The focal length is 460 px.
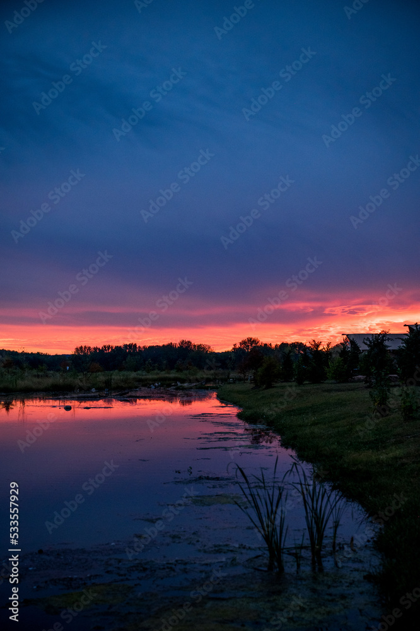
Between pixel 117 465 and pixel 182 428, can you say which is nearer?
pixel 117 465

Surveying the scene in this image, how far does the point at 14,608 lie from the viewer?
6.45 meters

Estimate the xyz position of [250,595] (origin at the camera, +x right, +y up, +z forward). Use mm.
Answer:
(573, -4011, 6633)

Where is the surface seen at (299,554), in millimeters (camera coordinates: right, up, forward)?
(1556, -4143, 8023)

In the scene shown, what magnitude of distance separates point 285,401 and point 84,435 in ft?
48.4

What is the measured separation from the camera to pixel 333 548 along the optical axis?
318 inches

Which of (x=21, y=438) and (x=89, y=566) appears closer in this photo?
(x=89, y=566)

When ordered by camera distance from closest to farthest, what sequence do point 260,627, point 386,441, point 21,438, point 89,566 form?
1. point 260,627
2. point 89,566
3. point 386,441
4. point 21,438

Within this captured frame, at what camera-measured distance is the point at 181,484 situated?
13.3 meters

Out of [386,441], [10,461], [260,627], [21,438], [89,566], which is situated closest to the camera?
[260,627]

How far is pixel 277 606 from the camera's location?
20.8 feet

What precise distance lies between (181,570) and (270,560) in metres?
1.49

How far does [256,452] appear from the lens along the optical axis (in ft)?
59.5

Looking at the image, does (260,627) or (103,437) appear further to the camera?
(103,437)

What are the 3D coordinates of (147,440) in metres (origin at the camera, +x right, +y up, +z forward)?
(-2.93, -5.82, 21.66)

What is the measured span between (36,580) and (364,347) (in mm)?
60446

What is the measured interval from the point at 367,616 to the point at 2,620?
483cm

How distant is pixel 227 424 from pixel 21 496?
16289mm

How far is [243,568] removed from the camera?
7.61 meters

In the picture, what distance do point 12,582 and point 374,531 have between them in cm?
658

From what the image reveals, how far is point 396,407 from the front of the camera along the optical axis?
61.1 ft

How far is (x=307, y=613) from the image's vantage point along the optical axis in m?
6.20

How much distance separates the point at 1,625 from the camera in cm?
601
